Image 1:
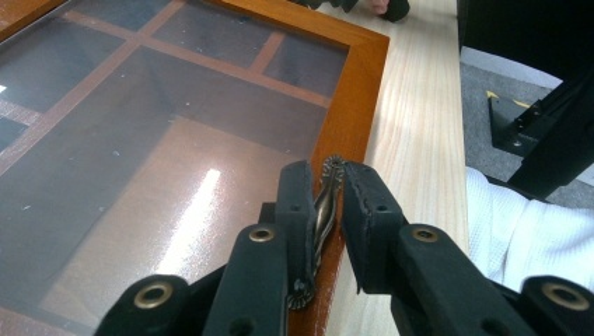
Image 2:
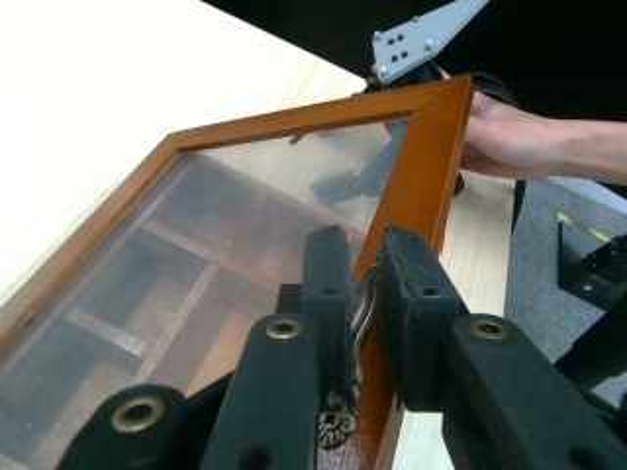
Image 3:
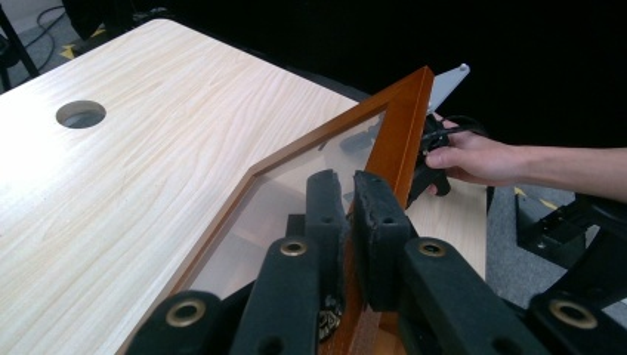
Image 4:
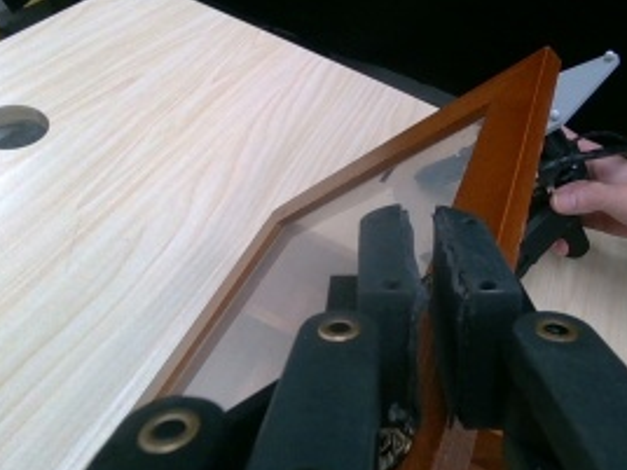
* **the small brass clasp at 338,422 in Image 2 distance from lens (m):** 0.084
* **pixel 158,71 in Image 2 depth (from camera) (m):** 0.409
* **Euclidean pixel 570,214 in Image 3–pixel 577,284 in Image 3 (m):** 1.153
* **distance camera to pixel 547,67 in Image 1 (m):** 1.320
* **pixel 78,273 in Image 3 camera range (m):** 0.278
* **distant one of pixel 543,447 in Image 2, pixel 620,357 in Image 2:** pixel 620,357 in Image 2
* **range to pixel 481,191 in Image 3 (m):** 0.475
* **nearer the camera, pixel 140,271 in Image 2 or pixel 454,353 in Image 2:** pixel 454,353 in Image 2
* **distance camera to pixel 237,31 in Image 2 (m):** 0.482
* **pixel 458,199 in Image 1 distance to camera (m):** 0.209
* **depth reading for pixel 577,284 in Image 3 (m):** 0.463
